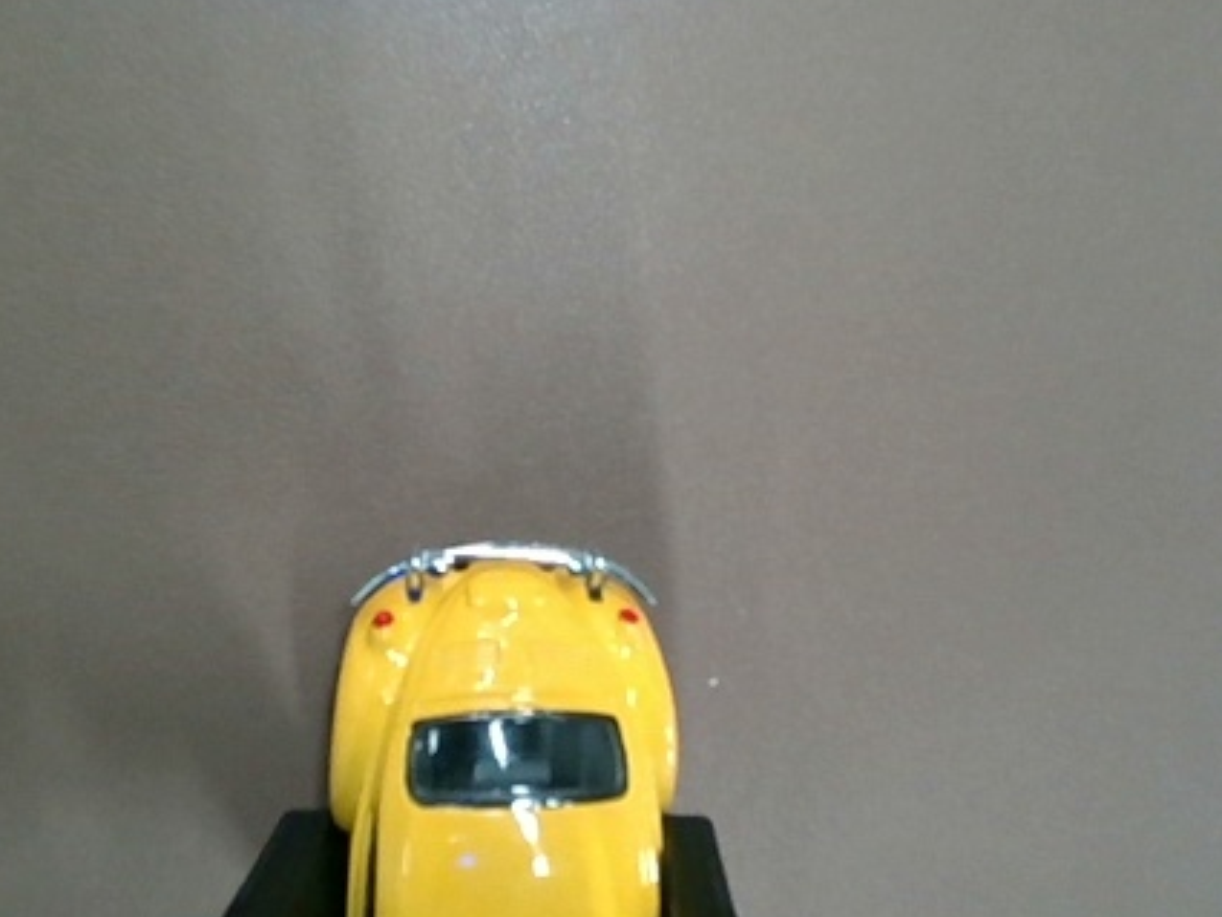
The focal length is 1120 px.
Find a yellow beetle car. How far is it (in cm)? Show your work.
Pixel: (501, 777)
Edge pixels: (351, 850), (659, 852)
Size in the image = √((659 - 351)² + (852 - 850)²) = 308 px
Actual size ≈ 3.8 cm
Depth = focal length × actual size / size in the image = 1120 × 3.8 / 308 = 13.8 cm
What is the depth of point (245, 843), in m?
0.16
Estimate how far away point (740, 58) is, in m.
0.17
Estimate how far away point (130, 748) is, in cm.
16.0
